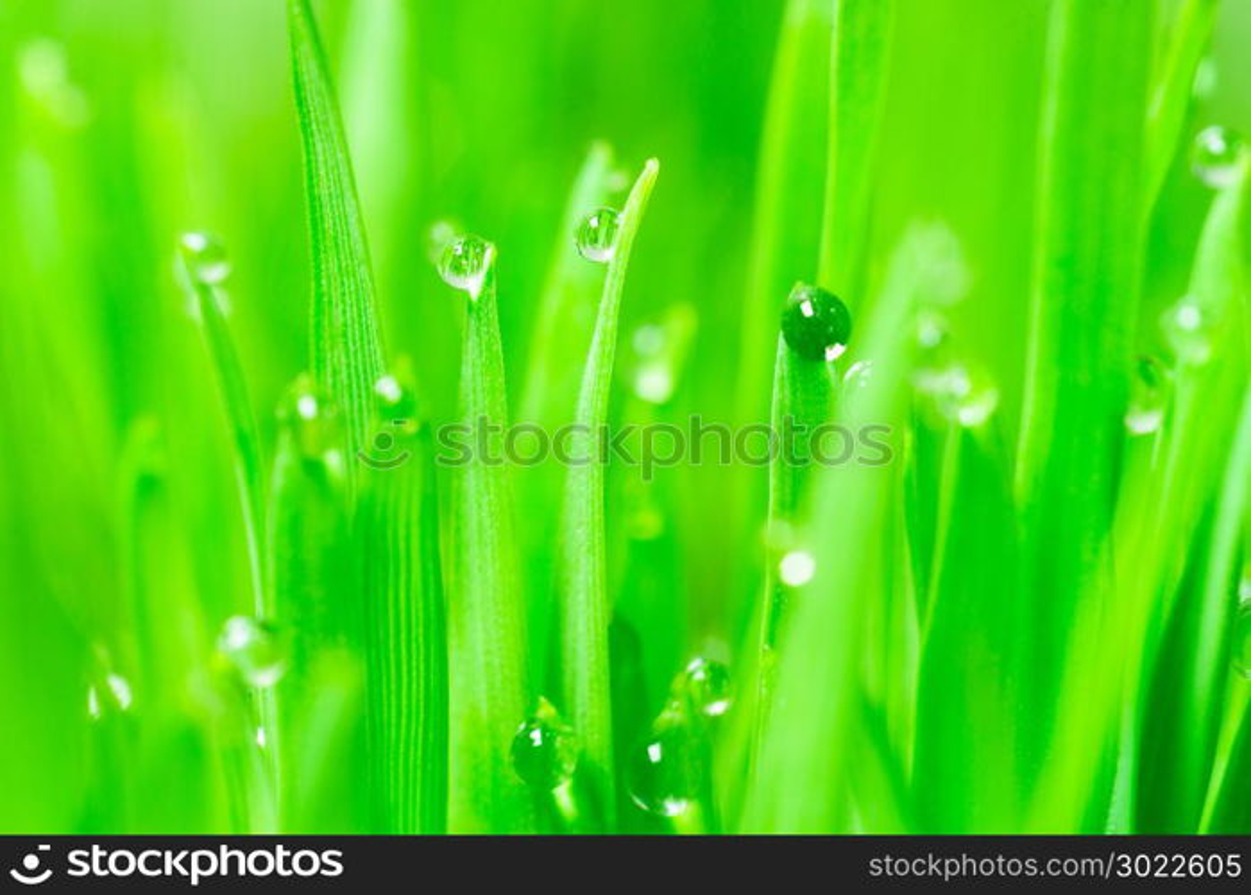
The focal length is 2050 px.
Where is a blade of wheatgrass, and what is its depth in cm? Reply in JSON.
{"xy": [586, 525], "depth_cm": 5.5}
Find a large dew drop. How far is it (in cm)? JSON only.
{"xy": [544, 749], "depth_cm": 5.5}
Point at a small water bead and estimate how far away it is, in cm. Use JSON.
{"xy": [666, 767], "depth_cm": 5.6}
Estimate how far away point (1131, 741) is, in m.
0.058
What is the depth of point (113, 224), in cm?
7.7
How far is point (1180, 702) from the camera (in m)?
0.058
